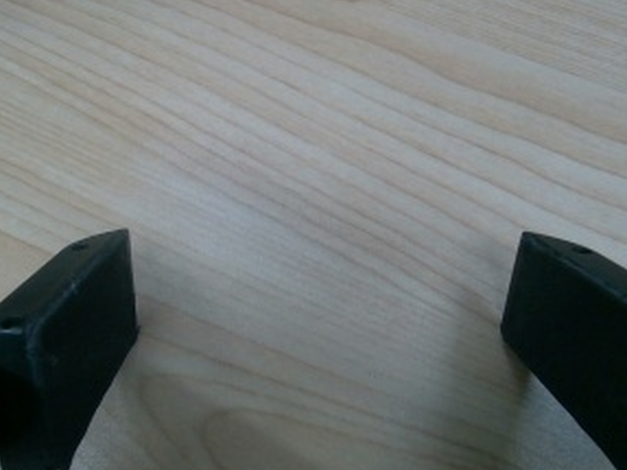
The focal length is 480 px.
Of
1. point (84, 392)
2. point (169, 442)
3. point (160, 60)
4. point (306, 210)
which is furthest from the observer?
point (160, 60)

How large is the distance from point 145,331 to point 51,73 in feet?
0.280

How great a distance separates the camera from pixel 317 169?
0.121m

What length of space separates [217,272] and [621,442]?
0.252 feet

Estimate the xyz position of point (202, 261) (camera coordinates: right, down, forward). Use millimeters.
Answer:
(-26, 6, 107)

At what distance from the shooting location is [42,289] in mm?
64

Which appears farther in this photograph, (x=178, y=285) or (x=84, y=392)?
(x=178, y=285)

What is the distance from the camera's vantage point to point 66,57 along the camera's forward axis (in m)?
0.135

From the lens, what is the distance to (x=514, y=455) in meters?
0.093

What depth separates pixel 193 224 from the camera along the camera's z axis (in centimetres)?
11.1

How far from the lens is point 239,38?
143 mm

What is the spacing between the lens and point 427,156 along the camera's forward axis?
0.126 meters

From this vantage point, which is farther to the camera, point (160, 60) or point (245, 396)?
point (160, 60)

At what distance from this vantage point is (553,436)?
9.5 cm

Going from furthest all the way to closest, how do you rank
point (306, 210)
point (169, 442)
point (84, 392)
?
point (306, 210)
point (169, 442)
point (84, 392)

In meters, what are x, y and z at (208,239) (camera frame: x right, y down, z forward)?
(-0.025, 0.001, 0.110)

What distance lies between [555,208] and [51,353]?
113mm

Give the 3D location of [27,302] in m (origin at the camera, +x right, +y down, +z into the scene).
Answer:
(-0.038, 0.009, 0.060)

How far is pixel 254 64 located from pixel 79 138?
2.10 inches

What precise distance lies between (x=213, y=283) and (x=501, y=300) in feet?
0.209

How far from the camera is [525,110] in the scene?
5.34 inches

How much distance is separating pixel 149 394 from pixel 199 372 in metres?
0.011

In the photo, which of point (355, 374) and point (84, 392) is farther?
point (355, 374)
